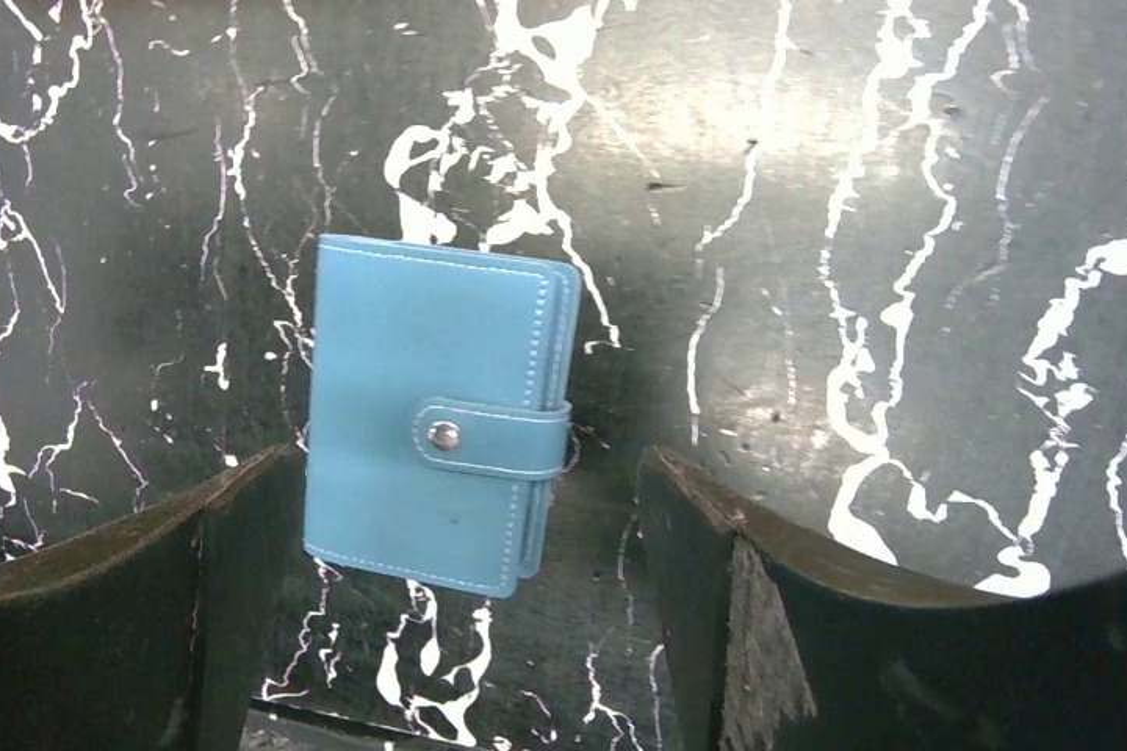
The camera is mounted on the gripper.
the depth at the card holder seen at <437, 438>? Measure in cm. 20.1 cm
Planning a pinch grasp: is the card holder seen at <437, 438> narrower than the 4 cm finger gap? No
